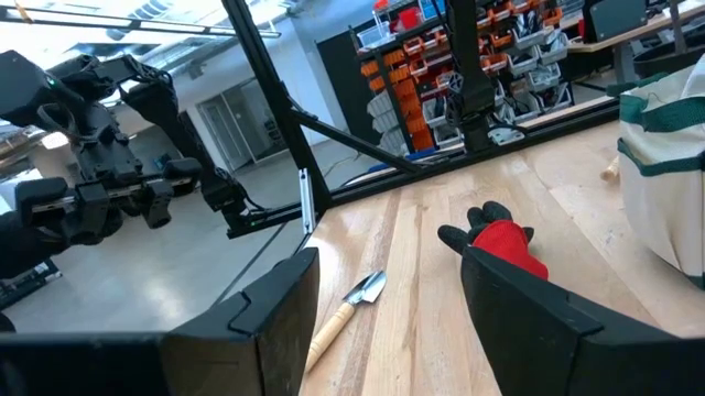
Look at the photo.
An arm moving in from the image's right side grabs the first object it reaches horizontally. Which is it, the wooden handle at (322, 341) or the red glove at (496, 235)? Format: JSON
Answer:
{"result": "the red glove"}
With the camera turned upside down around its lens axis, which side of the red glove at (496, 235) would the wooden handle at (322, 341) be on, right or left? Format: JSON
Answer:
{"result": "right"}
